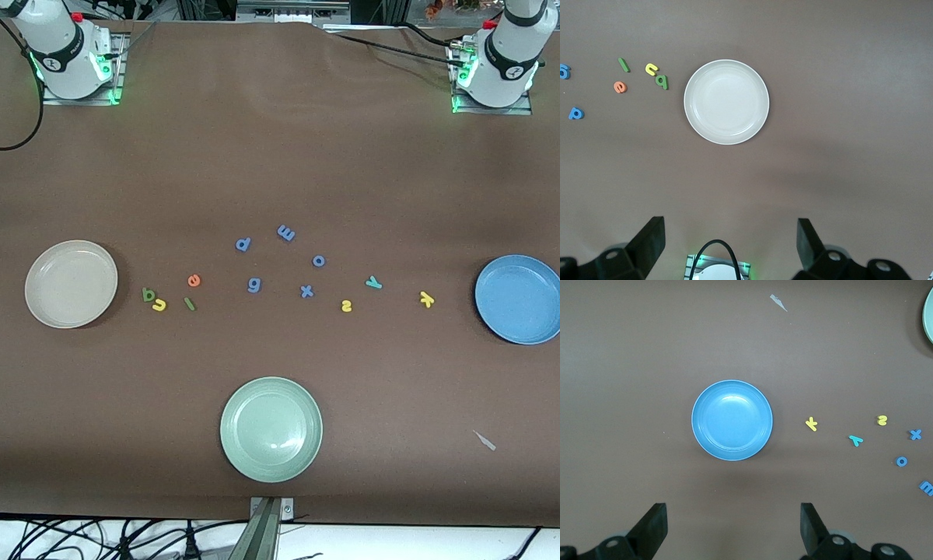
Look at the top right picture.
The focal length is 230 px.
Q: Give me the side offset to the beige plate @ column 726, row 101, measured from the fingertips. In centimetres, please. Tell me briefly.
A: Probably 3.6 cm left.
Q: With 50 cm more along my pointing direction, would I still be short of the beige plate @ column 726, row 101?
A: No.
Q: Figure out if the end effector must move up or down in its own image frame to point at the beige plate @ column 726, row 101. Answer in a sentence.
A: That's a move up.
